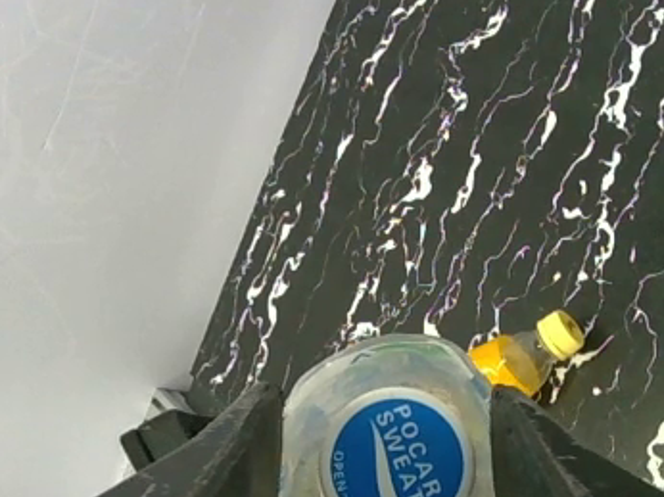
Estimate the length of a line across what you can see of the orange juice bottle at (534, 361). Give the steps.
Physical span ~ 3.7 cm
Opposite edges: (520, 332), (544, 380)
Span in pixels = sqrt((544 - 520)**2 + (380 - 332)**2) = 54 px
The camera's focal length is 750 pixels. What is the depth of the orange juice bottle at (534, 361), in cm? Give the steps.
Depth = focal length * physical span / span in pixels = 750 * 3.7 / 54 = 51.4 cm
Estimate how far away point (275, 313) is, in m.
0.772
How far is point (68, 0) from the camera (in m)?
0.695
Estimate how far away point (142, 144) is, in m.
0.786
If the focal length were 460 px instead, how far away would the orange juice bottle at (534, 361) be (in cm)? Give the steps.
Depth = focal length * physical span / span in pixels = 460 * 3.7 / 54 = 31.5 cm
